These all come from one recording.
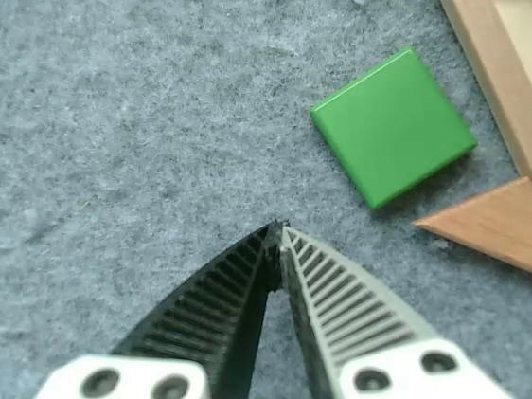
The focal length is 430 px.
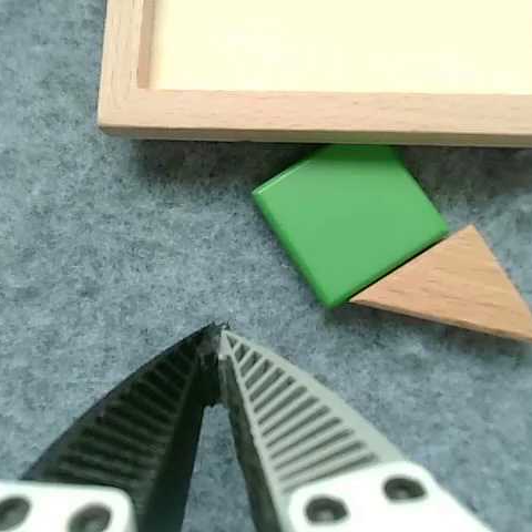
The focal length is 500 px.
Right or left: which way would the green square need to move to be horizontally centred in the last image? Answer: Left
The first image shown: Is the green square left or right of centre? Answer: Right
